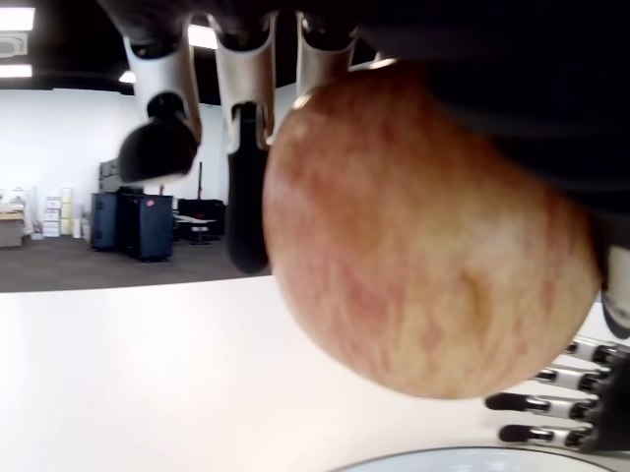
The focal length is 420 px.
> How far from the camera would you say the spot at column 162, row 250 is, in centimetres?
About 409.7 centimetres
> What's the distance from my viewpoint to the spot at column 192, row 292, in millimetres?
About 619 millimetres
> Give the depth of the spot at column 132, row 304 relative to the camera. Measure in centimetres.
About 51.8 centimetres
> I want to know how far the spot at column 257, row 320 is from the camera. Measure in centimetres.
About 50.3 centimetres
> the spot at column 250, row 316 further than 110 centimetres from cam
No
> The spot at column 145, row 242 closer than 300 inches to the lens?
Yes
